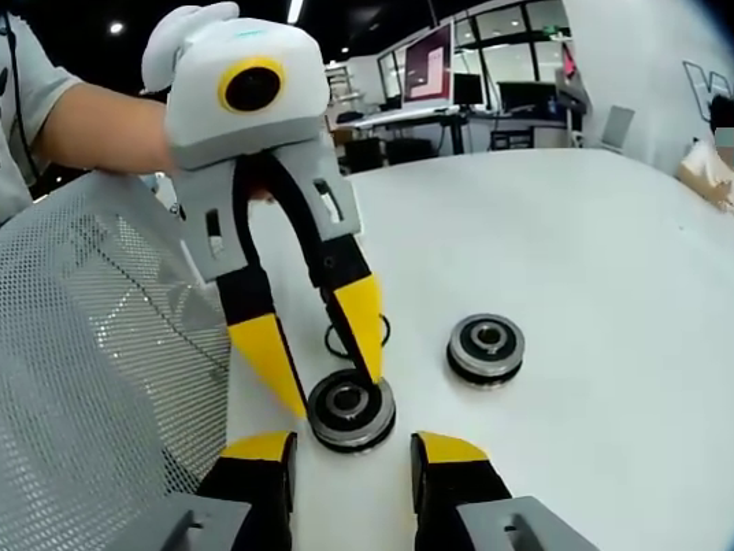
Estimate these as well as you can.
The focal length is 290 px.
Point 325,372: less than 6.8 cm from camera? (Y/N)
N
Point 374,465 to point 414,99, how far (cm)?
89.2
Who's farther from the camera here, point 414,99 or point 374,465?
point 414,99
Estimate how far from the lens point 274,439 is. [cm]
9.1
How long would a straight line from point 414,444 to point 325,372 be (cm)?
7.6
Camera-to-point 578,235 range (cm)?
25.3
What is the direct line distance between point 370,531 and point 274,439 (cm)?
5.7
